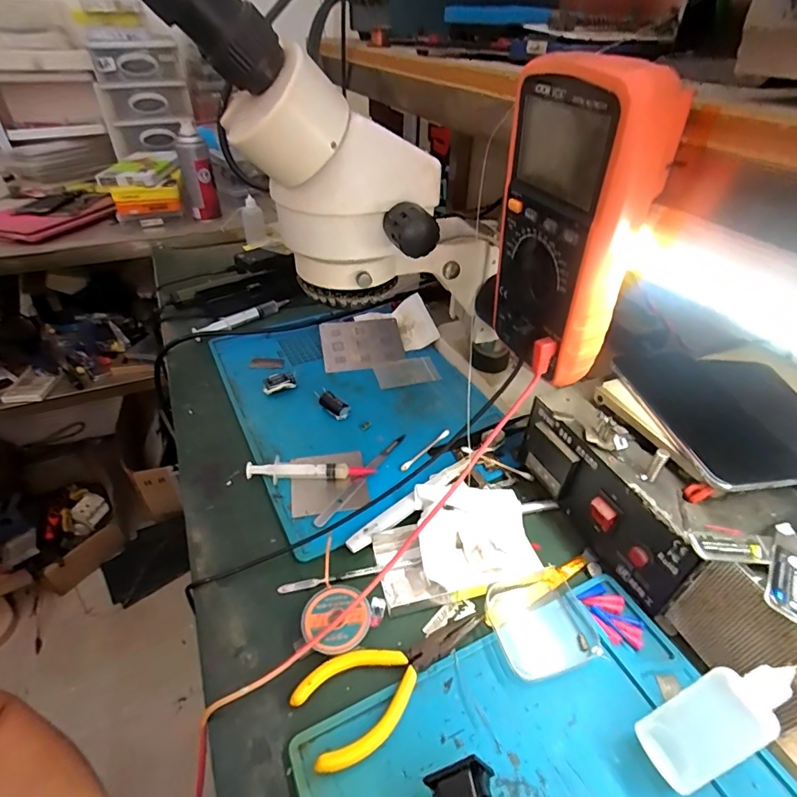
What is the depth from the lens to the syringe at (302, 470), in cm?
41.5
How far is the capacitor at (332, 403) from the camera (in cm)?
48.7
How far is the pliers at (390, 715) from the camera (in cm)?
29.1
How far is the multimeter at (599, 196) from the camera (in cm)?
27.9
